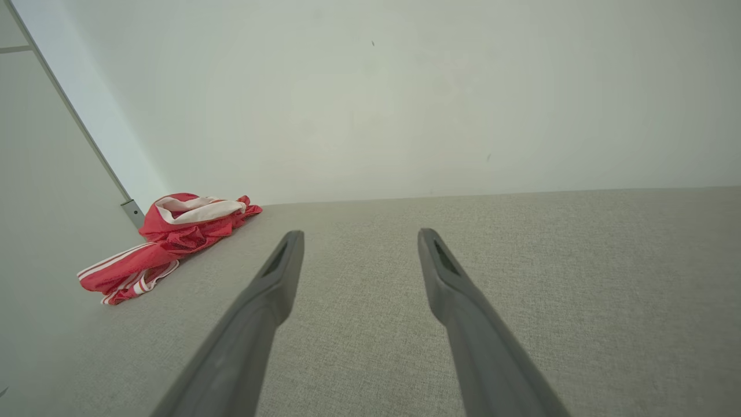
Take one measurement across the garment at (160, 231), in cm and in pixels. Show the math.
Actual size ≈ 9.2 cm
Endpoints: (147, 212), (180, 259)
Size in pixels = √((180 − 147)² + (259 − 212)²) = 57 px
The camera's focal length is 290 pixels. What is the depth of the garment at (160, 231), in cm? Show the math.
Depth = focal length × actual size / size in pixels = 290 × 9.2 / 57 = 46.8 cm
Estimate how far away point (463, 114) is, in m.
0.52
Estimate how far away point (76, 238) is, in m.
0.84
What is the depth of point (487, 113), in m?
0.50
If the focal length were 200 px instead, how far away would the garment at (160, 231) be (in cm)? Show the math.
Depth = focal length × actual size / size in pixels = 200 × 9.2 / 57 = 32.3 cm
